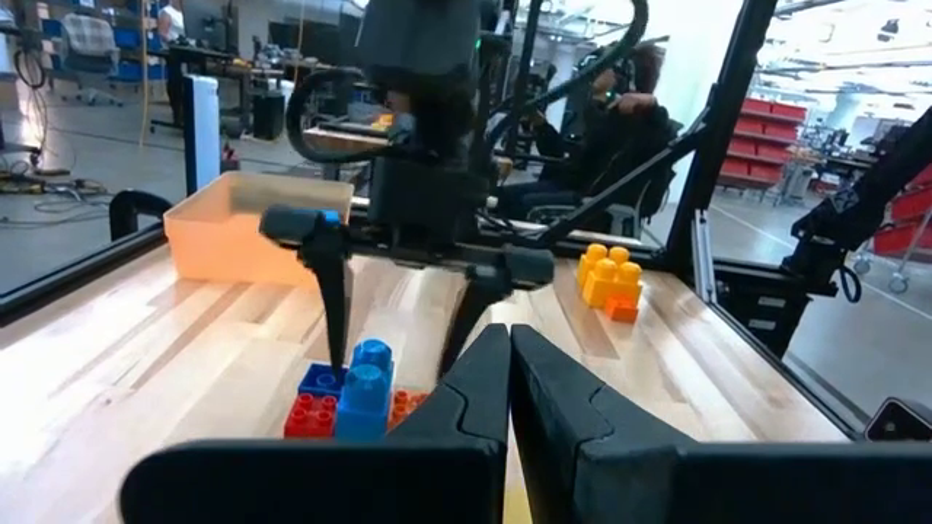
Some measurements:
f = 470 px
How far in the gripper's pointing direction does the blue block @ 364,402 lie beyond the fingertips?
About 155 mm

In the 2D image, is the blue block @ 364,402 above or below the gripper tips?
Below

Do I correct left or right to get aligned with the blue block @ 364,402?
Left

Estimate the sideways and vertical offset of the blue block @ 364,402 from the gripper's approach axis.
Left by 77 mm, down by 128 mm

